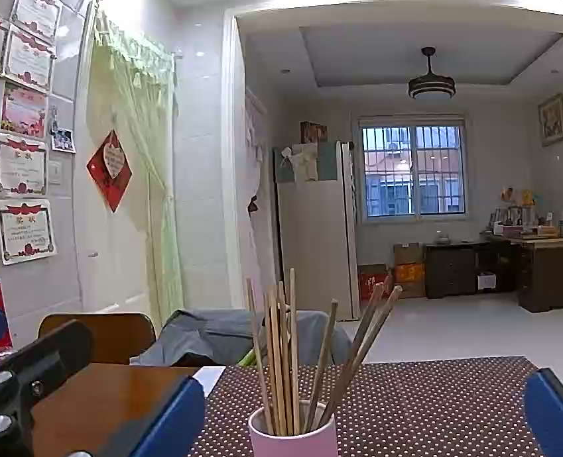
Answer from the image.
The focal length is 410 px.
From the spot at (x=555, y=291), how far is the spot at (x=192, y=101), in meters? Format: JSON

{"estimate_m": 3.538}

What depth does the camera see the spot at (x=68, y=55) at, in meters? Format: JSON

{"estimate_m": 1.431}

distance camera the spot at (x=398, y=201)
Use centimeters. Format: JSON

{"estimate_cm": 469.6}

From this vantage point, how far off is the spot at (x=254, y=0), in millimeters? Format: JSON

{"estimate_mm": 2363}

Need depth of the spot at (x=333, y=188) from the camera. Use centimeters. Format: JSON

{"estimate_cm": 391.2}

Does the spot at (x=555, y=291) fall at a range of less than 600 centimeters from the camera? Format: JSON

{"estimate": true}

